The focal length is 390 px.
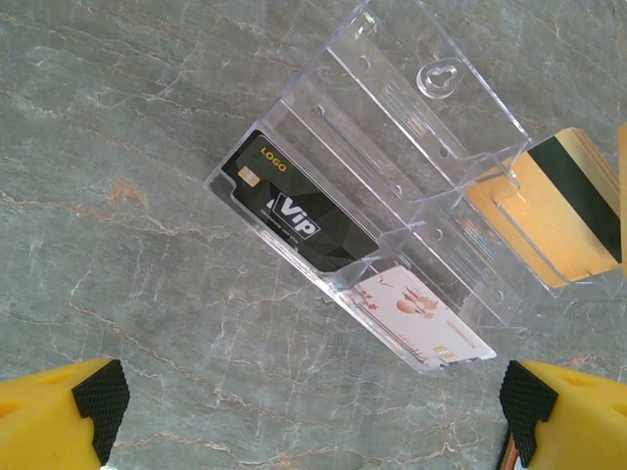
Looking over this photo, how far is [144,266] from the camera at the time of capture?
0.207 m

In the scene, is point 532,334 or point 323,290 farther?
point 532,334

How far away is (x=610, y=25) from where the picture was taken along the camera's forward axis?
37.4 cm

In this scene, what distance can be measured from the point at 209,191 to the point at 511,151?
16.1 cm

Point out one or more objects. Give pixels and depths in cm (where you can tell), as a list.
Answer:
- clear acrylic tray (392,108)
- black VIP card (294,211): 20.9 cm

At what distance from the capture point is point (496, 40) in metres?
0.315

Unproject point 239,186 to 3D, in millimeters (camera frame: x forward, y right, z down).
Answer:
(210, -38, -27)

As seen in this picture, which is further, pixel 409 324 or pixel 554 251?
pixel 409 324

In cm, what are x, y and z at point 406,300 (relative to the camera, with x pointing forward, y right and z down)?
(22.6, 5.7, 3.8)

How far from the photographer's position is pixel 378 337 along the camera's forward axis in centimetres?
26.0

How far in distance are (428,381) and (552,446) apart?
0.210m

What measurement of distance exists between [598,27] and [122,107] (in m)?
0.430

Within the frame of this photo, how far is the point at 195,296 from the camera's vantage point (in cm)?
21.6

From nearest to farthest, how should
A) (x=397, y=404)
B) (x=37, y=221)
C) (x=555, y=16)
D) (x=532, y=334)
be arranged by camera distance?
1. (x=37, y=221)
2. (x=397, y=404)
3. (x=532, y=334)
4. (x=555, y=16)

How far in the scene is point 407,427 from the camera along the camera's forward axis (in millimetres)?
265

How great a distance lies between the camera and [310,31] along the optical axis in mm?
251

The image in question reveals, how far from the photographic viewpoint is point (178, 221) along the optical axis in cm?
21.5

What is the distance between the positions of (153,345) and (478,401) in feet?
0.780
